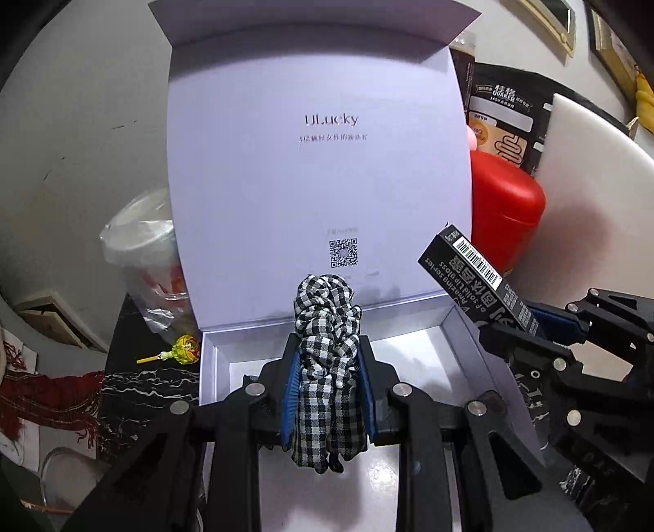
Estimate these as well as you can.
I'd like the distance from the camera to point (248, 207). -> The depth is 6 inches.
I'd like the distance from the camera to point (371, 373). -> The depth is 4 inches.
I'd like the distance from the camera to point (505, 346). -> The depth is 4 inches.
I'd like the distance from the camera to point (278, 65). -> The depth is 5 inches.
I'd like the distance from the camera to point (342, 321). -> The depth is 4 inches.
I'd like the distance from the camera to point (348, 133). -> The depth is 6 inches.
